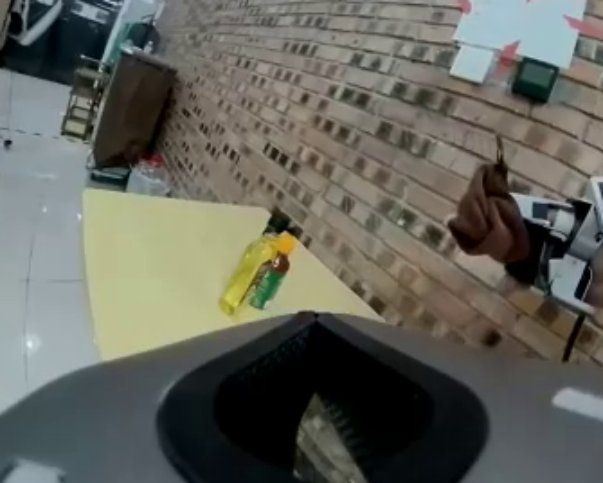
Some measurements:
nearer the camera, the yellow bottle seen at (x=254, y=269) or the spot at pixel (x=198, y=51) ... The yellow bottle seen at (x=254, y=269)
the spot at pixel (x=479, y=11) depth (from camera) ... 456 mm
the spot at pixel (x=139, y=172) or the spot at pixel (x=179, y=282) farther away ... The spot at pixel (x=139, y=172)
